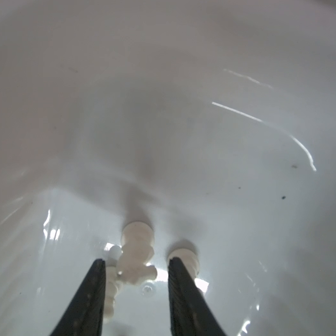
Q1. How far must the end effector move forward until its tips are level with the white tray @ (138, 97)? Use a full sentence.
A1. Along where the gripper points, the separation between its tips and the white tray @ (138, 97) is 4.1 cm.

